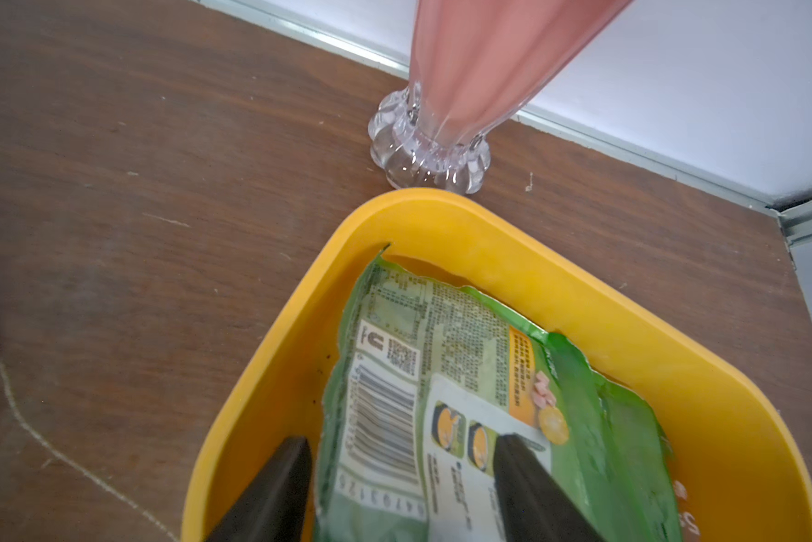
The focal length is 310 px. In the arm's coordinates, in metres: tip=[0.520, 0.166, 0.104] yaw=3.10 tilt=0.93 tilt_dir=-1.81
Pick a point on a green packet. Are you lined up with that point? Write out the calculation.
Green packet: pixel (450, 374)
Going straight down, the gripper lands at: (352, 435)
Offset right in the picture ≈ 0.035 m
Offset up in the picture ≈ 0.024 m
Picture right, in the arm's axes = (cos(yaw), sin(yaw)) = (cos(3.10), sin(3.10)) = (-0.999, 0.042)
Picture up, in the arm's axes = (-sin(yaw), cos(yaw)) = (-0.042, -0.999)
Move = offset right * picture right + offset up * picture up = 0.035 * (-0.999, 0.042) + 0.024 * (-0.042, -0.999) = (-0.036, -0.023) m
New position = tip + move = (0.520, 0.166) + (-0.036, -0.023) = (0.484, 0.143) m
Length of the move = sqrt((-0.036)^2 + (-0.023)^2) = 0.043 m
Lined up (within 0.02 m)? 0.043 >= 0.02, so no
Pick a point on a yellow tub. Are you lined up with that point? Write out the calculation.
Yellow tub: pixel (744, 476)
Going straight down, the gripper lands at: (352, 435)
Offset right in the picture ≈ 0.203 m
Offset up in the picture ≈ -0.016 m
Picture right, in the arm's axes = (cos(yaw), sin(yaw)) = (cos(3.10), sin(3.10)) = (-0.999, 0.042)
Picture up, in the arm's axes = (-sin(yaw), cos(yaw)) = (-0.042, -0.999)
Move = offset right * picture right + offset up * picture up = 0.203 * (-0.999, 0.042) + (-0.016) * (-0.042, -0.999) = (-0.202, 0.025) m
New position = tip + move = (0.520, 0.166) + (-0.202, 0.025) = (0.318, 0.191) m
Length of the move = sqrt((-0.202)^2 + 0.025^2) = 0.204 m
Lined up (within 0.02 m)? 0.204 >= 0.02, so no
